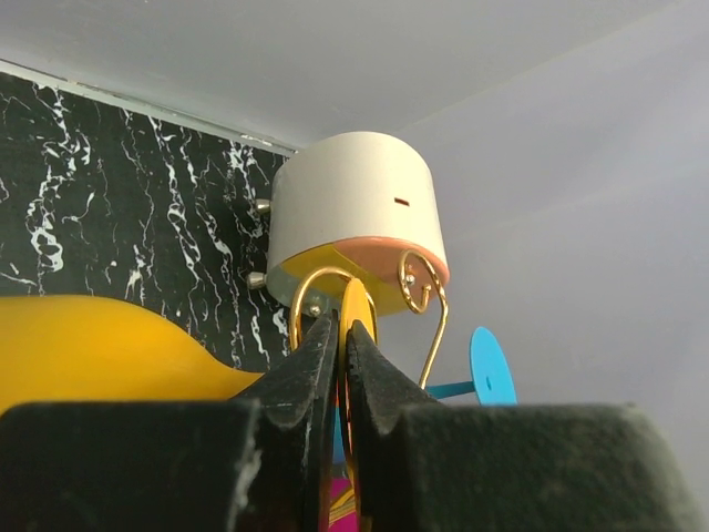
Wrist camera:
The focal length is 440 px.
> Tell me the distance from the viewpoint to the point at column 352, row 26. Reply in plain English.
Somewhere near 54.3 cm.
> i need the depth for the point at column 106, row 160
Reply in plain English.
It's roughly 48.1 cm from the lens.
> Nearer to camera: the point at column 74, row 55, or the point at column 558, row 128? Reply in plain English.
The point at column 74, row 55 is closest.
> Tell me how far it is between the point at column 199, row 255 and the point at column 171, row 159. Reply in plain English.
It's about 13.1 cm.
